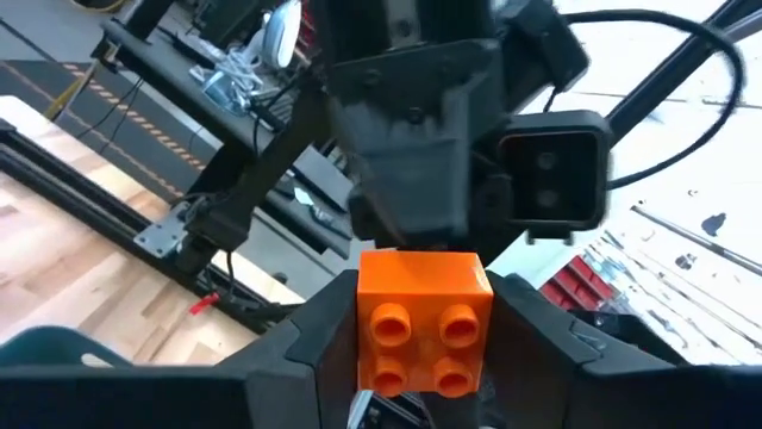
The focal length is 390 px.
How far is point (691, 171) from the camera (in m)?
3.956
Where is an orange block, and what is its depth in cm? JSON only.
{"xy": [423, 322], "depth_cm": 8.7}
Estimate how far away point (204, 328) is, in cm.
60.0
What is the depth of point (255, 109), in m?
1.035
